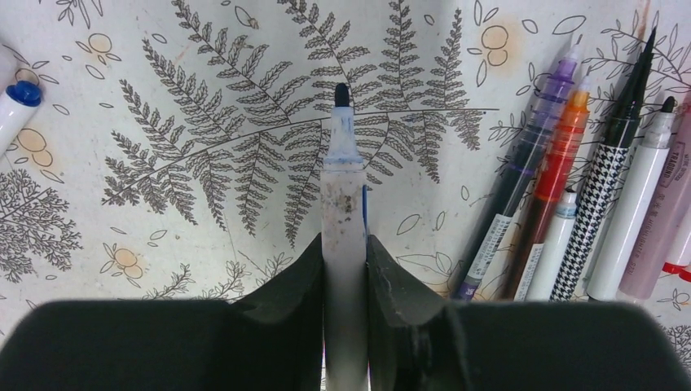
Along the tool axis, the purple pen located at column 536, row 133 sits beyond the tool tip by 15 millimeters.
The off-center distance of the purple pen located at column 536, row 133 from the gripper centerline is 67 millimeters right.
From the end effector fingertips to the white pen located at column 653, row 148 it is 119 millimeters.
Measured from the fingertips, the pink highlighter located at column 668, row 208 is 126 millimeters away.
